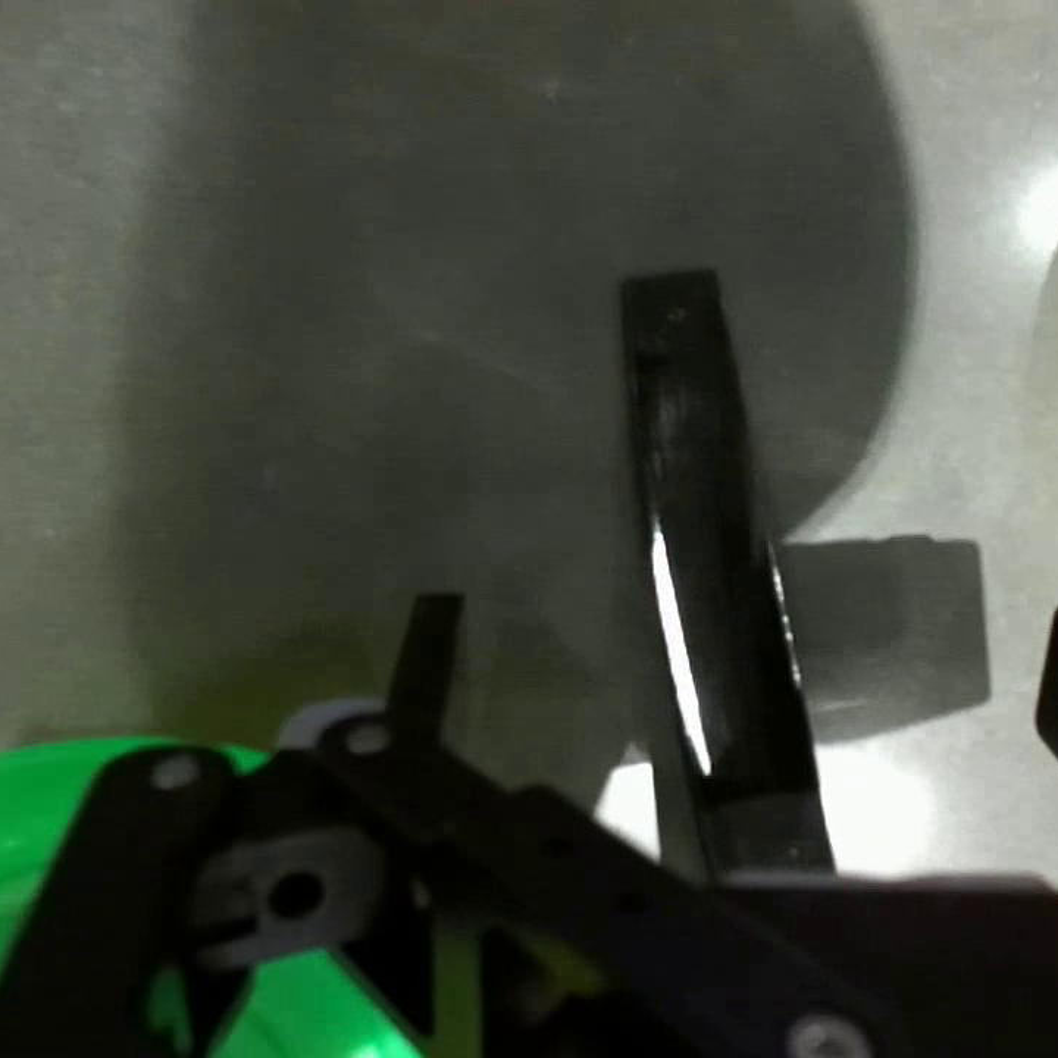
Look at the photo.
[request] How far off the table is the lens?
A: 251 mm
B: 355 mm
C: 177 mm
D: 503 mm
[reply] C
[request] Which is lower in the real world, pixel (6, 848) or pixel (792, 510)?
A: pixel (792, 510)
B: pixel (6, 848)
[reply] A
